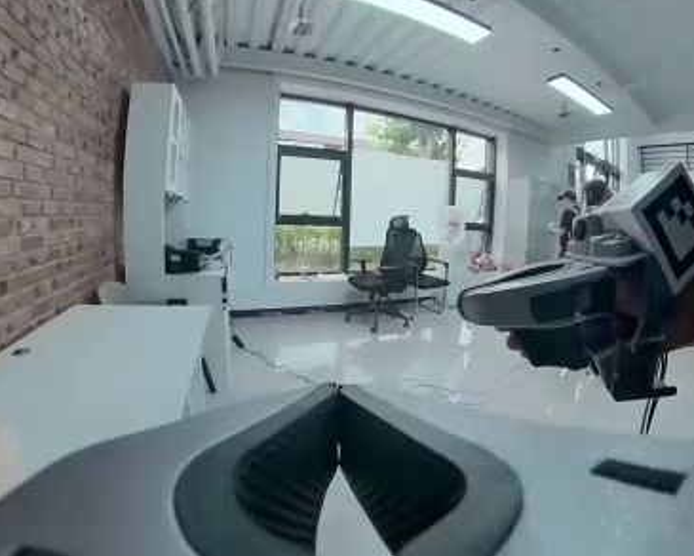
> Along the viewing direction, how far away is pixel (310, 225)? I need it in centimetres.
332.8cm
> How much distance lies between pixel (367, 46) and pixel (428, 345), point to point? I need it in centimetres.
304.0cm
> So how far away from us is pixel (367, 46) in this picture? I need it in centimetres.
240.3cm
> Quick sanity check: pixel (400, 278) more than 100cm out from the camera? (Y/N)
Y
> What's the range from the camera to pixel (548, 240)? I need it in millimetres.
4065mm
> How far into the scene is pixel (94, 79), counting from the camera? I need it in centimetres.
86.5cm
